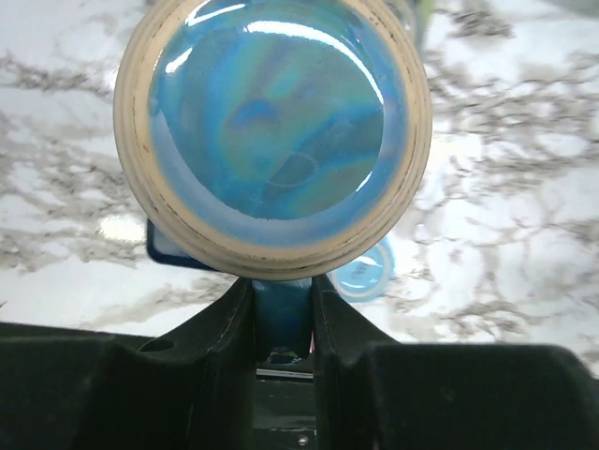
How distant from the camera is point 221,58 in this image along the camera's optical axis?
79 mm

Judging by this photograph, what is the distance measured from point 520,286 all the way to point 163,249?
42.1 cm

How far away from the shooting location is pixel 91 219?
0.334m

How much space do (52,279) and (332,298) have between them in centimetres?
33.9

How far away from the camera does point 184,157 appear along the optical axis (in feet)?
0.270

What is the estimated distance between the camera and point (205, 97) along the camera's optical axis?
80 millimetres

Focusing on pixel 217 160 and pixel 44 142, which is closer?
pixel 217 160

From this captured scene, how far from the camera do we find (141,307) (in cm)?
36.3

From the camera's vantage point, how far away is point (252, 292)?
113 millimetres

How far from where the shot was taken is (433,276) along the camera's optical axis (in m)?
0.423

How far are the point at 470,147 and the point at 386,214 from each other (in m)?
0.352

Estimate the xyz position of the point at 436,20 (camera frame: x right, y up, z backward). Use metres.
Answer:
(0.132, 0.204, -0.355)

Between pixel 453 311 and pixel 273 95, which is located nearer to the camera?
pixel 273 95

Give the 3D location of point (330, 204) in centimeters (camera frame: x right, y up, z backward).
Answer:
(0.7, 0.6, -8.8)

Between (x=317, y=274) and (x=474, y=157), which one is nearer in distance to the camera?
(x=317, y=274)

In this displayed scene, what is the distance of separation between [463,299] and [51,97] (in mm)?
470

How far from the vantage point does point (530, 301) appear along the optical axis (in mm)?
461

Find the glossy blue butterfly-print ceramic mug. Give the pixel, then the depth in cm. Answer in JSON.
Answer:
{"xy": [272, 123], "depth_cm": 8.1}
